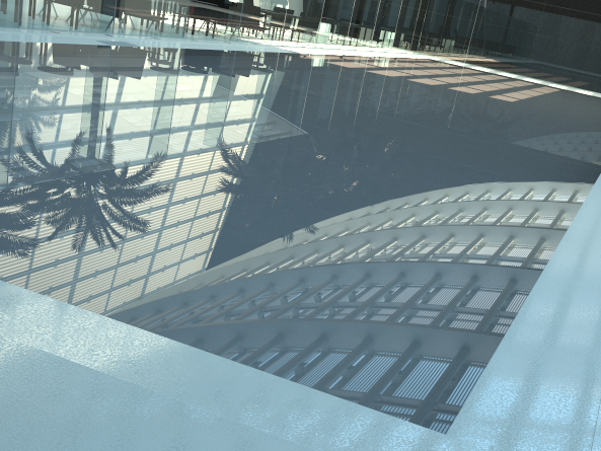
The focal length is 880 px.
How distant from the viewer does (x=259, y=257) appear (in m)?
5.39

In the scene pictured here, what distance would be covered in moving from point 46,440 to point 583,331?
343cm

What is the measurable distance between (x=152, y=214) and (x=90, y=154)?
1631 mm

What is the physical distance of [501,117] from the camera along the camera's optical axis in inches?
718

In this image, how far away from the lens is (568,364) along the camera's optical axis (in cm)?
456

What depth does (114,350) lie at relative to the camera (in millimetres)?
3637

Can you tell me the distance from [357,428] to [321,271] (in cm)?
207

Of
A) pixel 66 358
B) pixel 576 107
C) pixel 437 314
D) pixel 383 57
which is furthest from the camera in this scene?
pixel 383 57

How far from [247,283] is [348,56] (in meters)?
23.7

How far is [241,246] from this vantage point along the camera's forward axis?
18.2ft

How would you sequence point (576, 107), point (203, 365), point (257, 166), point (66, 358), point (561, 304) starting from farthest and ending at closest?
point (576, 107) → point (257, 166) → point (561, 304) → point (203, 365) → point (66, 358)

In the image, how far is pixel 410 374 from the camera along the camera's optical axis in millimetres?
4051

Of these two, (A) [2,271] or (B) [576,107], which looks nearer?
(A) [2,271]

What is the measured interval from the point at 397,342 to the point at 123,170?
10.7 ft

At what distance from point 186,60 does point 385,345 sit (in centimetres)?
1278

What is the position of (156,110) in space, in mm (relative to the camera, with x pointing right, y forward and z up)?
(-1600, 10103, 1251)

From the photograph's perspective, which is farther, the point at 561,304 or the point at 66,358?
the point at 561,304

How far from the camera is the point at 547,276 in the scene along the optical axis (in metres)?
6.35

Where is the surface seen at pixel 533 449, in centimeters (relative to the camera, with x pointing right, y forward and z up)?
(94, 348, -90)

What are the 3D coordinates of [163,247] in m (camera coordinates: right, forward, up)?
(-0.80, 5.21, -0.13)

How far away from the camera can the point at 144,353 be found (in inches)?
145

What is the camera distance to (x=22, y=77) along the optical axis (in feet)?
34.5

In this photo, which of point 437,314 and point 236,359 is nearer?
point 236,359
